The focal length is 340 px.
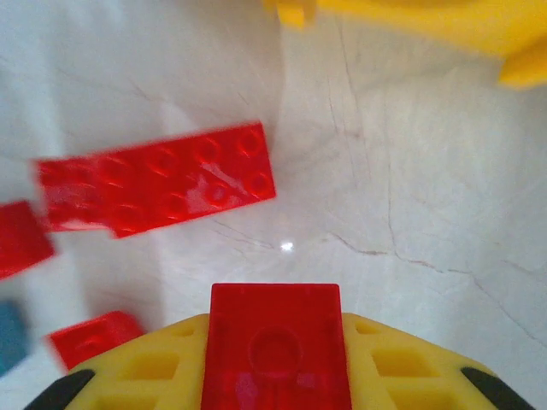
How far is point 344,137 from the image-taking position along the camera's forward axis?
0.478 ft

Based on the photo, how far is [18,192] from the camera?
162 mm

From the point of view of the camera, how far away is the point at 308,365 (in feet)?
0.227

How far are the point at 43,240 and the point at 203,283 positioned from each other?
0.263ft

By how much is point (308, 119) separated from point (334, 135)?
1.3cm

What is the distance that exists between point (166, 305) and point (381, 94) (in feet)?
0.464

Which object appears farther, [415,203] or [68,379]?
[415,203]

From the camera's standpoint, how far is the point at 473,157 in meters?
0.143

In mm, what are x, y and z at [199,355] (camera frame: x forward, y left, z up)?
(68, 14, -30)

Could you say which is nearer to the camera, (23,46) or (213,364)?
(213,364)

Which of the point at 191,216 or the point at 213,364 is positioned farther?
the point at 191,216

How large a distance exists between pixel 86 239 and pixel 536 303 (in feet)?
0.708

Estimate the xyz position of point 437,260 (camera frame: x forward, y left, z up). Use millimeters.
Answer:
(154, -77, -25)

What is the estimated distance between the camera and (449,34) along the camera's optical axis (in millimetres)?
131

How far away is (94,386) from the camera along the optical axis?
0.190 feet

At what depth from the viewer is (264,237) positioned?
157 mm

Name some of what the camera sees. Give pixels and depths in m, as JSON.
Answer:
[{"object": "small red lego", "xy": [274, 325], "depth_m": 0.073}, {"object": "long red lego", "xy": [157, 179], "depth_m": 0.119}]

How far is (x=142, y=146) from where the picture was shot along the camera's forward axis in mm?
116
